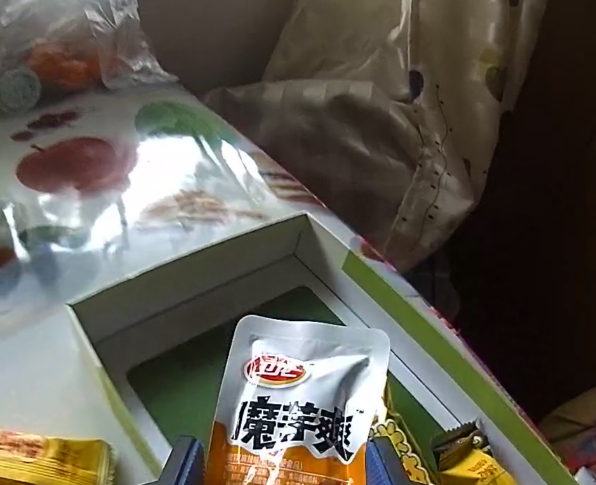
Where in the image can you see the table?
[36, 344]

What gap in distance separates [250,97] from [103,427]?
1.757 feet

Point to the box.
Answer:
(211, 302)

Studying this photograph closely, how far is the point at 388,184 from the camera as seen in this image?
1.967ft

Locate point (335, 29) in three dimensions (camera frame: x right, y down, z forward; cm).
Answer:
(6.0, -34.1, 62.4)

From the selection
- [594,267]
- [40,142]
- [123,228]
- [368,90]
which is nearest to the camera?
[123,228]

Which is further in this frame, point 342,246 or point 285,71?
point 285,71

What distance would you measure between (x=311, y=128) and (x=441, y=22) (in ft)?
0.785

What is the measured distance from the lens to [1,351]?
179 mm

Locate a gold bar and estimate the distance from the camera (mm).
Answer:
(29, 464), 127 mm

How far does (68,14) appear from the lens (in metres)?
0.317

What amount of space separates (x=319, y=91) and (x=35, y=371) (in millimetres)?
513

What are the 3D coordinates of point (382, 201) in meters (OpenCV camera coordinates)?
(0.118, -0.060, 0.599)

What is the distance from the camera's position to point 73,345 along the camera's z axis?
0.193 metres

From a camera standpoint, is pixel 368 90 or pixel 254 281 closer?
pixel 254 281

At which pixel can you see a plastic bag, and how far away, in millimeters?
(58, 14), 313 millimeters

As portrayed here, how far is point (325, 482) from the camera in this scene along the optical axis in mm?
108

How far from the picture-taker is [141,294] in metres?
0.201

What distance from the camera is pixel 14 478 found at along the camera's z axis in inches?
4.76

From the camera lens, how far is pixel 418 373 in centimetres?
22.4

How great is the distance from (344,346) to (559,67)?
0.763 metres
